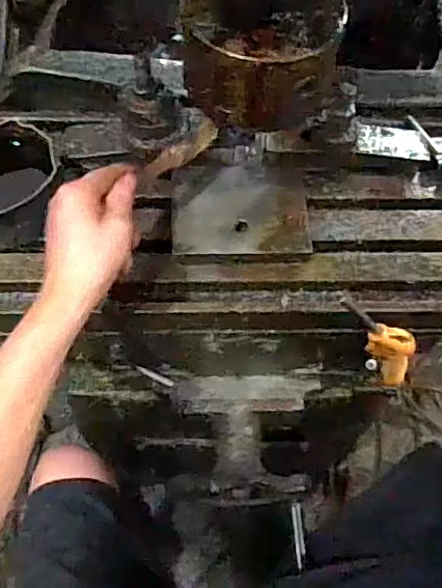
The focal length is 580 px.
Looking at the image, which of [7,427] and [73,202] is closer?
[7,427]

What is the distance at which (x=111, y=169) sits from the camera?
0.442 metres

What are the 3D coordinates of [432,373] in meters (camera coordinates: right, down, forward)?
(0.516, 0.193, 1.419)

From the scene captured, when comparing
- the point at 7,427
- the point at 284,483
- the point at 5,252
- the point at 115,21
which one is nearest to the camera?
the point at 7,427

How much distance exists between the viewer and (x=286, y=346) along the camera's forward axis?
65.2 cm

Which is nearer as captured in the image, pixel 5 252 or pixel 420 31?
pixel 5 252

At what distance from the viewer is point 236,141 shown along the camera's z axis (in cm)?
54.6

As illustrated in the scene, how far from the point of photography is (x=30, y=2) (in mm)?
752

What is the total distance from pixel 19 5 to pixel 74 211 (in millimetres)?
496

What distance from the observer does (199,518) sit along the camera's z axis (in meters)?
0.648

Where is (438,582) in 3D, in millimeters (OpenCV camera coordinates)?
(217, 287, 591)

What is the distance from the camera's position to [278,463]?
92.4 centimetres

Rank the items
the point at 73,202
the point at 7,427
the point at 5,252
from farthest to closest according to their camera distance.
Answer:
the point at 5,252
the point at 73,202
the point at 7,427

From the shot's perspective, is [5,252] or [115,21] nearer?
[5,252]

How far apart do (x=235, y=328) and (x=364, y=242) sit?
151mm

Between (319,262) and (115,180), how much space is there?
209 millimetres

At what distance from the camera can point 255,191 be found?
1.817 ft

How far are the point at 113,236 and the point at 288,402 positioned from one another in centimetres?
34.0

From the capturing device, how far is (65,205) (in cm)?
40.8

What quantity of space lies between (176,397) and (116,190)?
295mm

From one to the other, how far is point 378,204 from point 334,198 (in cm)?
4.8

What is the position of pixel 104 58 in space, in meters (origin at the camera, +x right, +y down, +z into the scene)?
(-0.128, -0.258, 0.623)

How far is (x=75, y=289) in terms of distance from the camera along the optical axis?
405 mm
